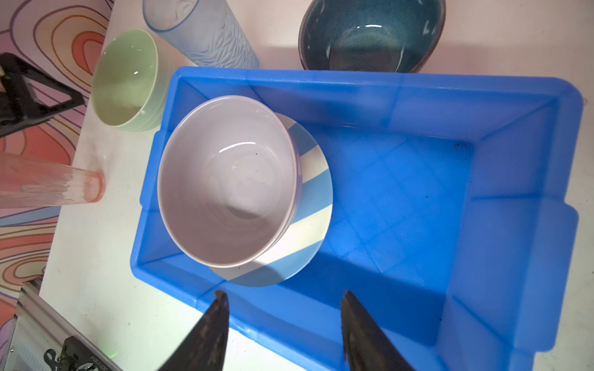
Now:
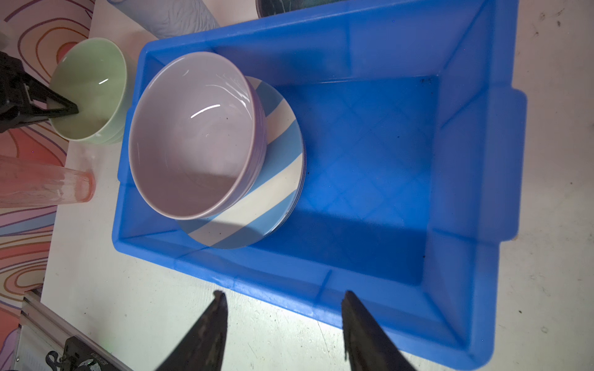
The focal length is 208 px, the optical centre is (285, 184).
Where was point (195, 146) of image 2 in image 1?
[220, 176]
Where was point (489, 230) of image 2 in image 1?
[526, 338]
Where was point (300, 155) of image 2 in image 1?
[330, 205]
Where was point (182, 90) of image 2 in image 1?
[215, 125]
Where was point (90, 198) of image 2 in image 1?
[99, 199]
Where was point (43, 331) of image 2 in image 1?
[40, 326]
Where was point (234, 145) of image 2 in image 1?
[261, 182]
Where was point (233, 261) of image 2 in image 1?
[254, 304]
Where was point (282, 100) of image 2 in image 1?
[316, 146]
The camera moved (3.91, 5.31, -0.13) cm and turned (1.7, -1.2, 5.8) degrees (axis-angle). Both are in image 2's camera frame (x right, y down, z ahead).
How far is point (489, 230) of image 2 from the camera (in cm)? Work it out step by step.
In image 1: (526, 338)
Lens distortion: small, but non-square pixels can throw off triangulation
Estimated depth ≈ 12.8 cm
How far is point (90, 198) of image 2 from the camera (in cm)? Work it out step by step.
In image 1: (99, 199)
Lens distortion: small
Corrected for the turn = (99, 199) rotated by (-1.7, 1.2, -5.8) degrees = (109, 223)
Parallax in y = 223 - 198 = 25 px
Pixels from centre = 223 - 184 = 39 px
Depth = (focal length × move down - pixels from centre × move ahead) / parallax = (208 × 5.31 - 39 × (-0.13)) / 25 = (1104.48 - (-5.07)) / 25 = 1109.55 / 25 = 44.4 cm
